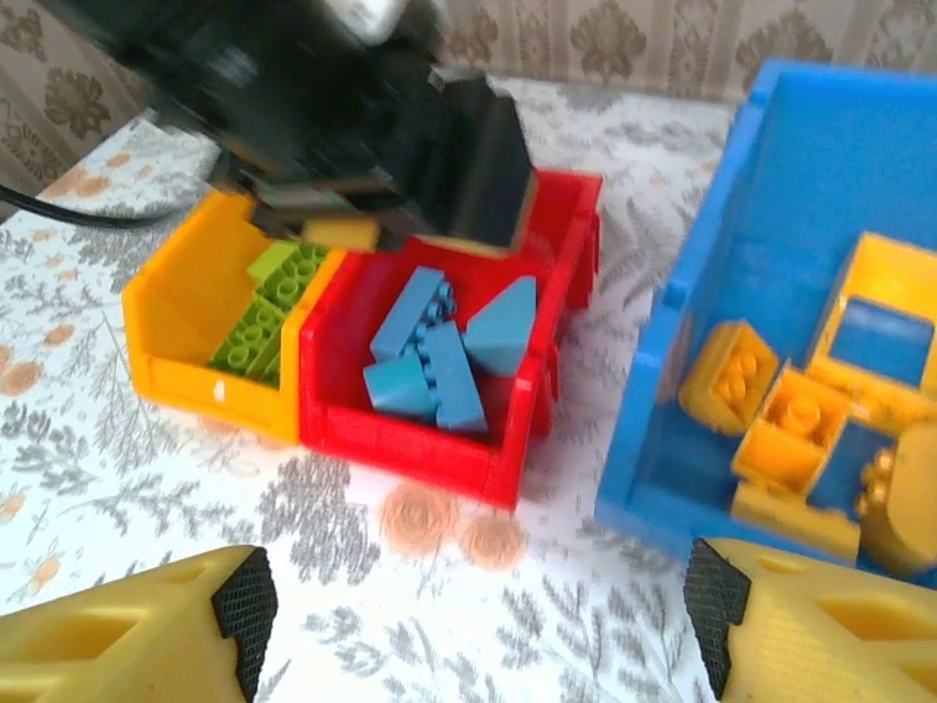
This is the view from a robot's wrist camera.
Input: To put the blue bin at (830, 150) where the blue lego at (495, 337) is, should it go right or left in the photo?
Output: Left.
Input: in the photo, does the blue bin at (830, 150) have to go down or up to get to the blue lego at (495, 337)?
Output: Down.
Input: Does 12 cm of forward motion overshoot the blue lego at (495, 337), in terms of where the gripper's fingertips end up? (yes/no)
Output: No.
